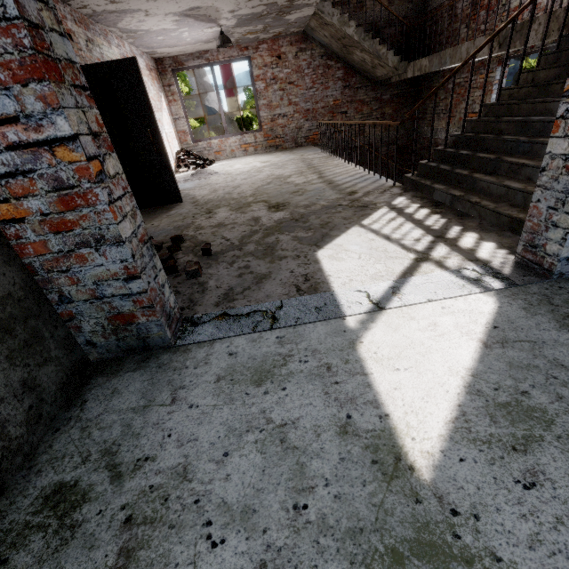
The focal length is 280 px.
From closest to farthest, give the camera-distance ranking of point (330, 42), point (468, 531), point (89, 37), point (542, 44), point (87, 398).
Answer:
point (468, 531)
point (87, 398)
point (542, 44)
point (89, 37)
point (330, 42)

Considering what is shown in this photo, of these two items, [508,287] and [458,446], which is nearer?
[458,446]

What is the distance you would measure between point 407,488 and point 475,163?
11.5ft

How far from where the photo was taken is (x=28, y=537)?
1001 mm

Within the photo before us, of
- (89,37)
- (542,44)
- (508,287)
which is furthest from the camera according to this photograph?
(89,37)

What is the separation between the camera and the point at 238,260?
271 cm

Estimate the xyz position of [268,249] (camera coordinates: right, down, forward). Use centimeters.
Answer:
(-15, -35, 283)

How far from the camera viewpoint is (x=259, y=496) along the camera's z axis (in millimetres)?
1004

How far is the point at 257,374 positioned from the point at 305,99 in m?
10.9

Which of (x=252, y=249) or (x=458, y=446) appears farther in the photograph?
(x=252, y=249)

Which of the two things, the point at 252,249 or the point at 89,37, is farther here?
the point at 89,37

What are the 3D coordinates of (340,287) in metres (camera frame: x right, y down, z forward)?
(0.40, 0.02, 2.05)

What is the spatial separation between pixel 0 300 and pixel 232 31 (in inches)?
368

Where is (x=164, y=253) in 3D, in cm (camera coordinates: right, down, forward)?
(-123, -31, 290)

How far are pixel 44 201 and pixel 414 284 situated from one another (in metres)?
2.12

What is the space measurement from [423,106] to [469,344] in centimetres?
1147

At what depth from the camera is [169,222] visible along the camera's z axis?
13.9 feet

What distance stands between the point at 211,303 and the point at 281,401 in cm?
104

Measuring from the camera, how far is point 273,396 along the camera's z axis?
1352mm

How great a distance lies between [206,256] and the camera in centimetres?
291

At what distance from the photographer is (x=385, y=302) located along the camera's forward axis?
1826mm

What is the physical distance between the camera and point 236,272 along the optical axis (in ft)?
8.21

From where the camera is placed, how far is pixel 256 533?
92 centimetres
